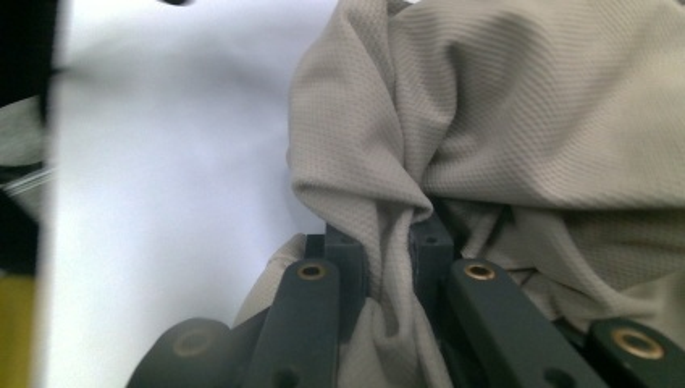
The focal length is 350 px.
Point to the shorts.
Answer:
(517, 122)

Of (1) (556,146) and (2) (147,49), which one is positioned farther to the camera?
(2) (147,49)

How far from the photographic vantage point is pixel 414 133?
0.306 feet

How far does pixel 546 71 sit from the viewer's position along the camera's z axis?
0.258ft

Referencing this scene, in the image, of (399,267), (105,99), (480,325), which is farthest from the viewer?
(105,99)

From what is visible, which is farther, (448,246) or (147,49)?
(147,49)

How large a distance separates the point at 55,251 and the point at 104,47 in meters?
0.152

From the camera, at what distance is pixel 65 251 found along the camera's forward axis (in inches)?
5.80

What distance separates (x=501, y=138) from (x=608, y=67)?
0.031 m

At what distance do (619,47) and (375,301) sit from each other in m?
0.086

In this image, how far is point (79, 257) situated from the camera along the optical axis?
5.72 inches

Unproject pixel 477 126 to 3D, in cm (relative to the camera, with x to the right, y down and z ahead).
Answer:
(3.6, -1.8, 9.2)

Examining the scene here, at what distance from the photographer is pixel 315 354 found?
5.1cm

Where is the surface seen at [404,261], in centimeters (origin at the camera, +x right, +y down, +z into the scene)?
(1.5, 1.6, 8.1)

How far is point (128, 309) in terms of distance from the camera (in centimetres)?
13.1

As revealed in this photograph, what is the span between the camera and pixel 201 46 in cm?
22.1

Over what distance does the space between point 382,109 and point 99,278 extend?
0.432 feet

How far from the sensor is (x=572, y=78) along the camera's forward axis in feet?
0.265
